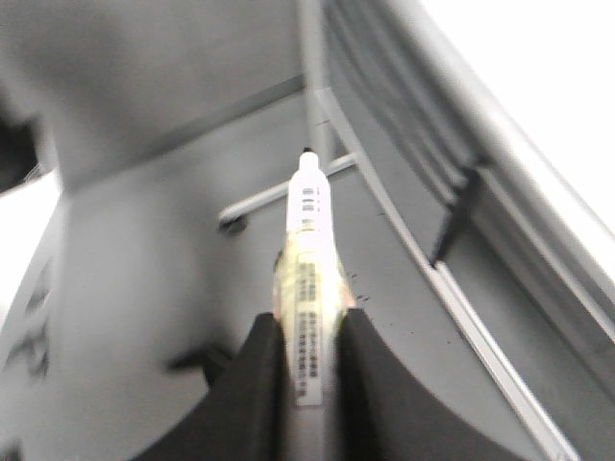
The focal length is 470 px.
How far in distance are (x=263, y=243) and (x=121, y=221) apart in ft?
1.351

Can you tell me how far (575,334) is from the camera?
0.435 meters

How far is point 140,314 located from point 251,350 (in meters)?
1.176

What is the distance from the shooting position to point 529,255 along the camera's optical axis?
444 millimetres

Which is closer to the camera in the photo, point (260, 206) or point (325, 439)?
point (325, 439)

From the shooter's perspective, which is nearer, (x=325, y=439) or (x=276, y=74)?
(x=325, y=439)

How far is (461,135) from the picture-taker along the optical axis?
0.447 meters

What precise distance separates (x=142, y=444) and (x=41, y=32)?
79.2 cm

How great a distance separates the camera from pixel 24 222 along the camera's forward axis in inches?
18.33

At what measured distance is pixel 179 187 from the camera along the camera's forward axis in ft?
4.367

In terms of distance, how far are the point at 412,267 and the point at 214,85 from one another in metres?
0.695

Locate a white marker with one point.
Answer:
(309, 221)

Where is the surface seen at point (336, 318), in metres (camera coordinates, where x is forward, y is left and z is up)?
(0.108, -0.006, -0.023)

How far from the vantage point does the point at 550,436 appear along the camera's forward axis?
0.589 meters

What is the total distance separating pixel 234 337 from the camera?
112.1 cm

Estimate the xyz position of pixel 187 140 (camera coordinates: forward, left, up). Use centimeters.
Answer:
(137.0, 35.9, 23.2)

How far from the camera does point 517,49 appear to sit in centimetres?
32.0

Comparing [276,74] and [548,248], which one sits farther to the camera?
[276,74]
